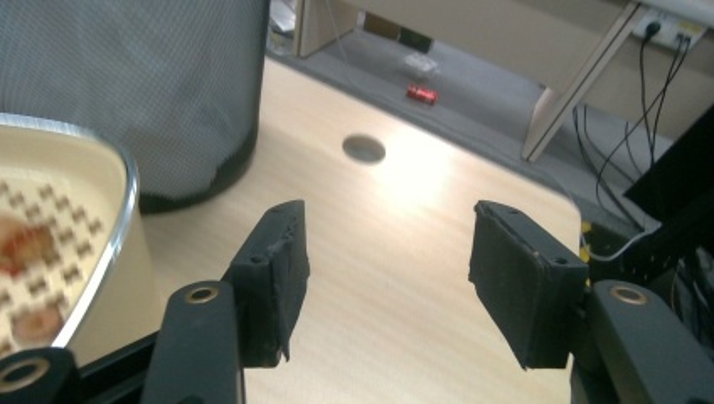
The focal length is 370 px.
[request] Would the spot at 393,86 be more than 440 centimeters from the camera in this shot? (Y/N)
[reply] N
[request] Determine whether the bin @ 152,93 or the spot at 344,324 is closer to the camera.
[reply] The bin @ 152,93 sits closer.
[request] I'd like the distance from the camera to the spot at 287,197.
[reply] 34.0 centimeters from the camera.
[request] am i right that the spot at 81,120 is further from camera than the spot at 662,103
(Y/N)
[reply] N
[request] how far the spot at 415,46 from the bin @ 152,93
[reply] I'd say 211.3 centimeters.
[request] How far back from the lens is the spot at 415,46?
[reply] Depth: 210.8 centimeters.
